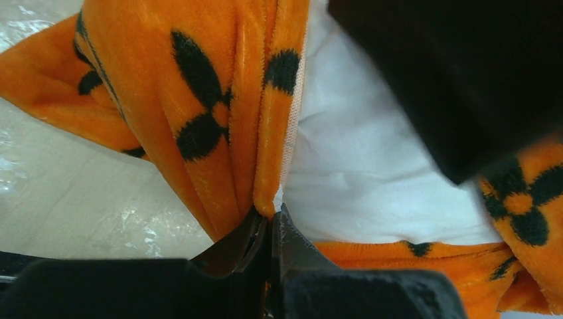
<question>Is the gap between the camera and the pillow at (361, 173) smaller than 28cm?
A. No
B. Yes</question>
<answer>B. Yes</answer>
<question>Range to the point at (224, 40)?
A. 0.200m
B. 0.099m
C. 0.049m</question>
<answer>B. 0.099m</answer>
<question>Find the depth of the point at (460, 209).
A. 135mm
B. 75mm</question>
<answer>A. 135mm</answer>
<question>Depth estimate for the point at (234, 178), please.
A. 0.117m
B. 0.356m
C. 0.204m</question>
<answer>A. 0.117m</answer>
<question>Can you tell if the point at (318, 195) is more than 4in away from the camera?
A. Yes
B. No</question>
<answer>A. Yes</answer>
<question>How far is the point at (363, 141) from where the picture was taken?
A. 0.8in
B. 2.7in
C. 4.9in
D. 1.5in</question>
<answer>C. 4.9in</answer>
